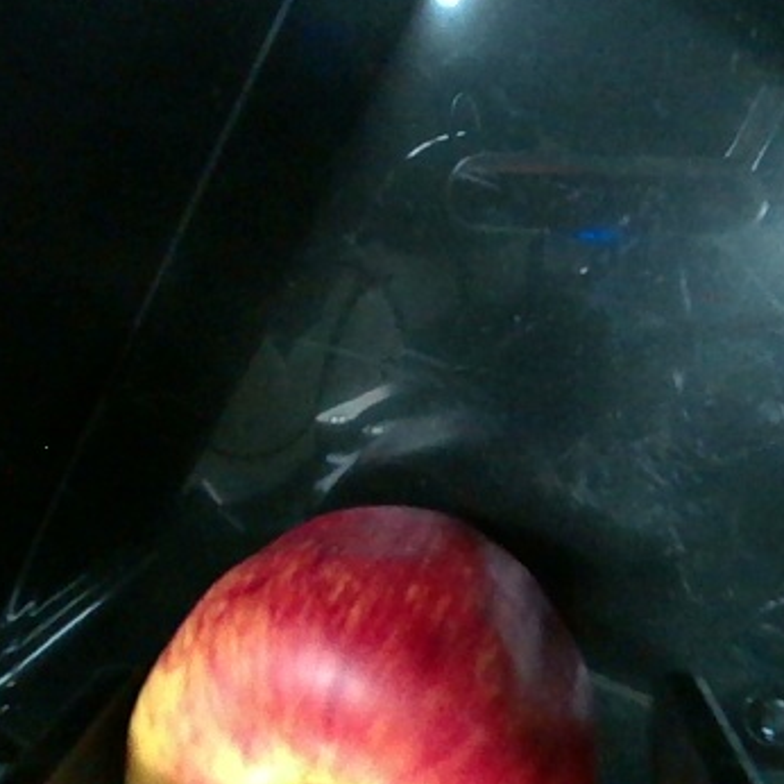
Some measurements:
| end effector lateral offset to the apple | left by 0.2 cm |
